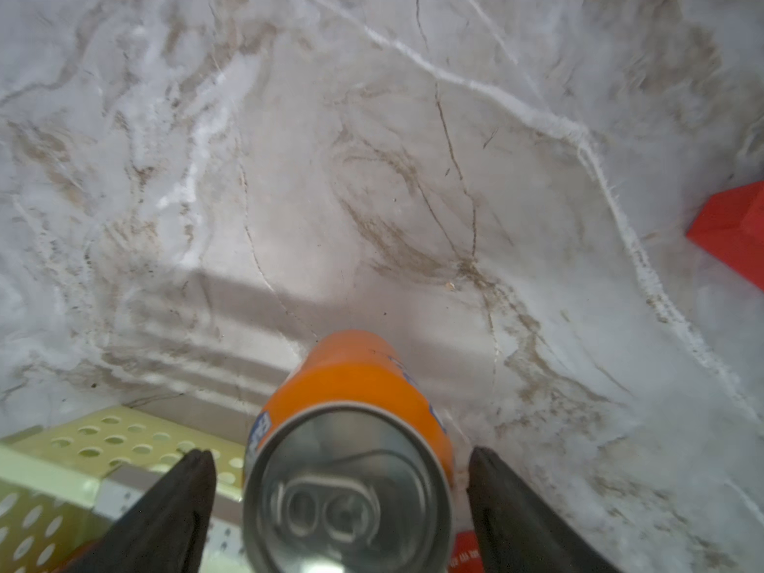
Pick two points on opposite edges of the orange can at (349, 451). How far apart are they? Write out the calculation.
Physical span ≈ 5.5 cm
Opposite edges: (246, 451), (452, 451)
Apparent span = 452 − 246 = 206 px
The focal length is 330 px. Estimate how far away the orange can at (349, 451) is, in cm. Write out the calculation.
Distance = focal length × physical span ÷ apparent span = 330 × 5.5 ÷ 206 = 8.8 cm
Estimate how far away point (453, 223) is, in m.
0.198
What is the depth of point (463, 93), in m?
0.201
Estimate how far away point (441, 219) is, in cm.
19.9
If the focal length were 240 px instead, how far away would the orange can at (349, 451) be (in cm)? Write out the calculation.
Distance = focal length × physical span ÷ apparent span = 240 × 5.5 ÷ 206 = 6.4 cm
